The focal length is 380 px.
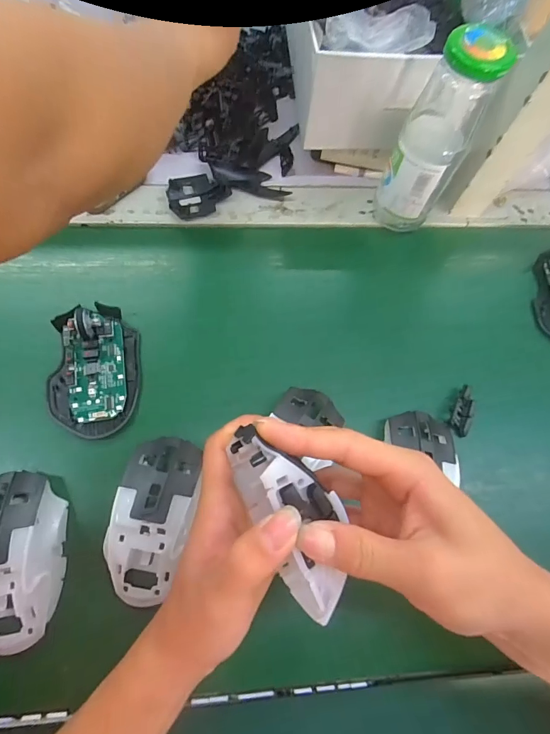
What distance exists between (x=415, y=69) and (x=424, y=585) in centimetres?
37.4

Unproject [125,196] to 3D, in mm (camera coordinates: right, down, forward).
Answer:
(-157, -179, 403)

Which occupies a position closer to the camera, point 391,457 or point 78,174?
point 78,174

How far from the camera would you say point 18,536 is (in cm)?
26.2

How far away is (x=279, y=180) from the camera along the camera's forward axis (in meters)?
0.424

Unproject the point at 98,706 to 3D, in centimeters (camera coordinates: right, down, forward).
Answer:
(-9.6, 18.4, 20.8)

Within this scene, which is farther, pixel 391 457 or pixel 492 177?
pixel 492 177

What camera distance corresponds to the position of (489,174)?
1.207ft

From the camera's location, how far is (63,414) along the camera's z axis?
0.317 metres

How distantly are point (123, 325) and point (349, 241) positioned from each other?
1.034ft

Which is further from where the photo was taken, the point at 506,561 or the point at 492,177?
the point at 492,177

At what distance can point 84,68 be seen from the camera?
0.467ft

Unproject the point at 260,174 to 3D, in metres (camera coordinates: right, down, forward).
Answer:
(-0.016, -0.212, 0.422)

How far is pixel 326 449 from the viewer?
19.0cm

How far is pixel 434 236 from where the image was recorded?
47.5 centimetres

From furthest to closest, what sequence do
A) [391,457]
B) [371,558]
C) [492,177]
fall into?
[492,177]
[391,457]
[371,558]

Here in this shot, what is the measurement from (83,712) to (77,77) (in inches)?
12.04

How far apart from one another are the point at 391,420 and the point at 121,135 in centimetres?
27.1

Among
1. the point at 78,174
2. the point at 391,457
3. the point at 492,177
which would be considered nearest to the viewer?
the point at 78,174

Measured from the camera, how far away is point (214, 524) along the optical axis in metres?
0.210

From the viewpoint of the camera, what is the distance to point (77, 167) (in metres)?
0.153

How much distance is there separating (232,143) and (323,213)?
0.128 meters

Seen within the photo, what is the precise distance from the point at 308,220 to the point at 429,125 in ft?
0.455
